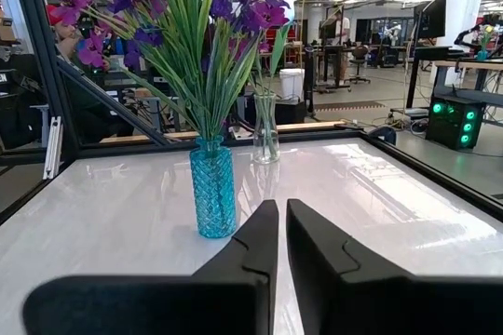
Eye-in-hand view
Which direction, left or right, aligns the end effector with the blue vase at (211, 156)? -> My answer: left.
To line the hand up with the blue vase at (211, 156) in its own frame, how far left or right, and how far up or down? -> Go 57 millimeters to the left and 66 millimeters down.
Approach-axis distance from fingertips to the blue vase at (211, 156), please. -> 260 millimeters.
